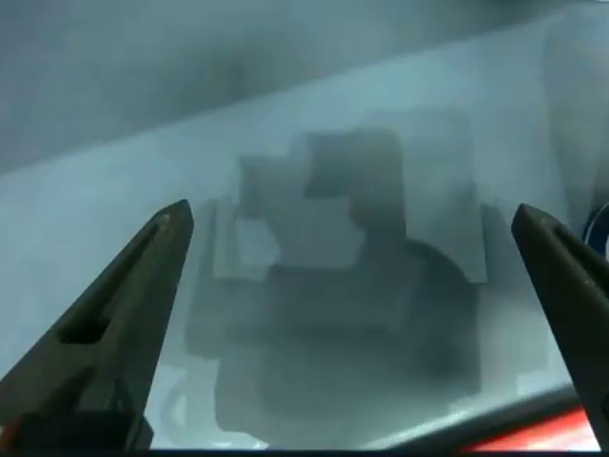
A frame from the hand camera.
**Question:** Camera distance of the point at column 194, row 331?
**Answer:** The point at column 194, row 331 sits 14.8 cm from the camera.

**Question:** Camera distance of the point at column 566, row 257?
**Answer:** The point at column 566, row 257 sits 9.4 cm from the camera.

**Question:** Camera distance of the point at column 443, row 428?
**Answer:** The point at column 443, row 428 sits 13.1 cm from the camera.

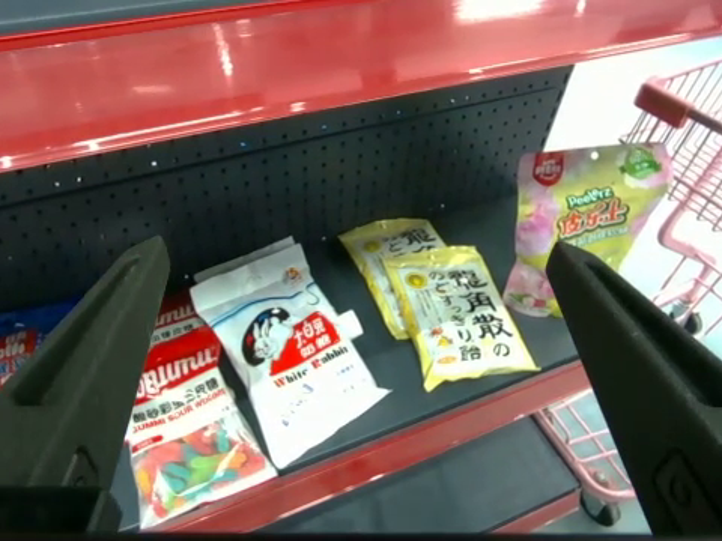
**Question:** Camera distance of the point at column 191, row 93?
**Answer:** The point at column 191, row 93 sits 17.2 cm from the camera.

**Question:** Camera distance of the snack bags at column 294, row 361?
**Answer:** The snack bags at column 294, row 361 sits 51.3 cm from the camera.

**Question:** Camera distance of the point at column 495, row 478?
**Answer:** The point at column 495, row 478 sits 88.3 cm from the camera.

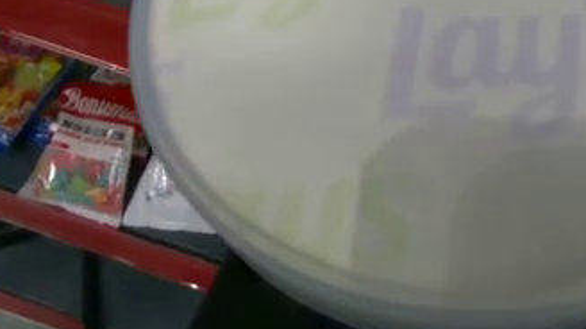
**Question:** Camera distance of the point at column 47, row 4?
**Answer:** The point at column 47, row 4 sits 36.1 cm from the camera.

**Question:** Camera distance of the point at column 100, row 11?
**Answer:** The point at column 100, row 11 sits 35.2 cm from the camera.

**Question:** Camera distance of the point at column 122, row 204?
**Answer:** The point at column 122, row 204 sits 74.6 cm from the camera.

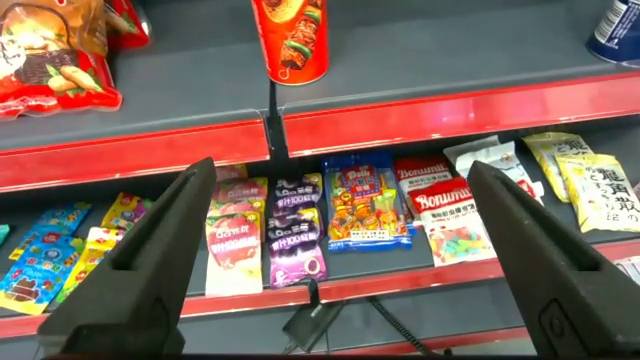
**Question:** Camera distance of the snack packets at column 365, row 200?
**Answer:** The snack packets at column 365, row 200 sits 68.9 cm from the camera.

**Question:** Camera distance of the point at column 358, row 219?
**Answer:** The point at column 358, row 219 sits 66.3 cm from the camera.

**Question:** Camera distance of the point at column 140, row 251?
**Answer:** The point at column 140, row 251 sits 8.4 cm from the camera.

